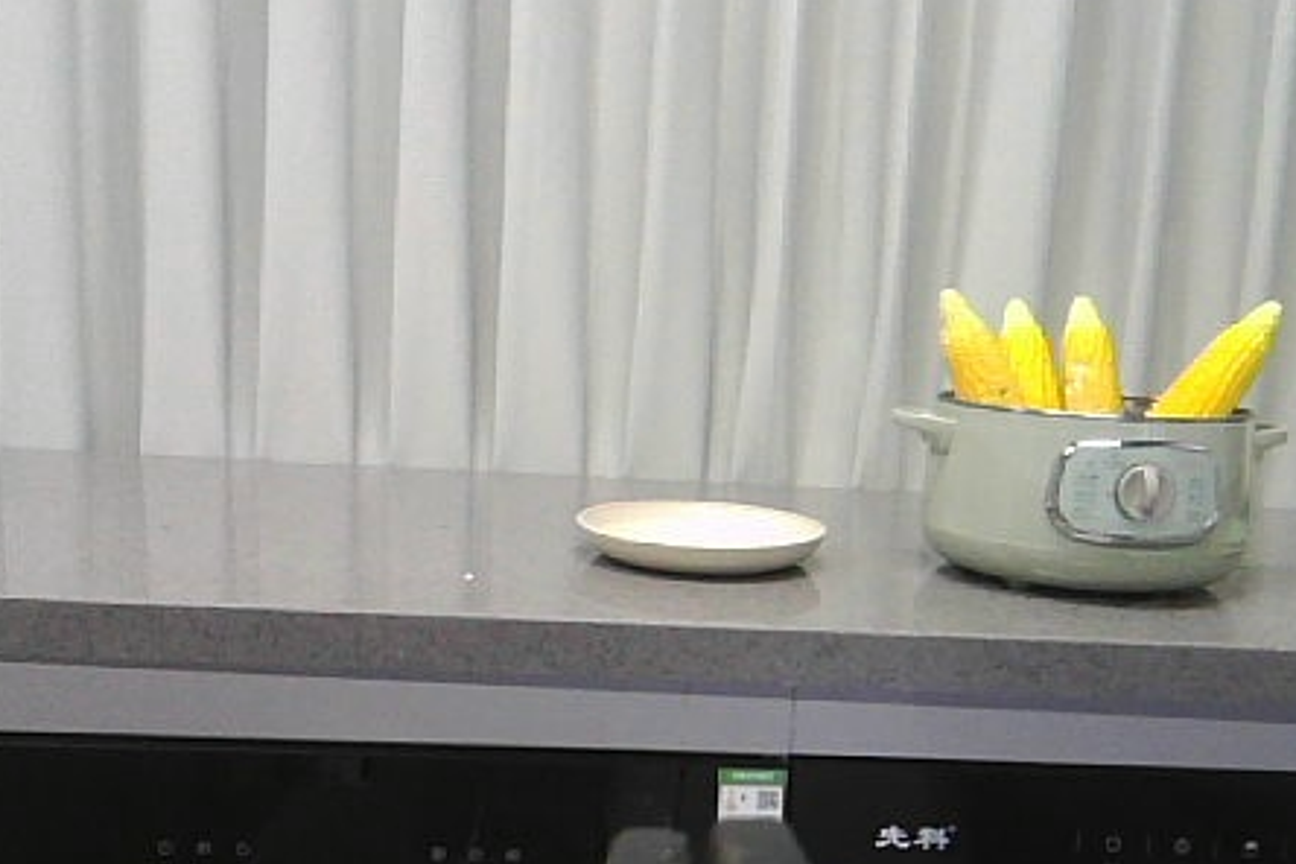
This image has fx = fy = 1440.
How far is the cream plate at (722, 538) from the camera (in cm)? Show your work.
True size ≈ 17.2 cm
Edge pixels: (584, 532), (817, 543)
Apparent size = √((817 − 584)² + (543 − 532)²) = 233 px
Depth = focal length × true size ÷ apparent size = 1440 × 17.2 ÷ 233 = 106.3 cm
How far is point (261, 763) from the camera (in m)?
0.925
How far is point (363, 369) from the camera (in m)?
1.527
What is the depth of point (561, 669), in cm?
92.0
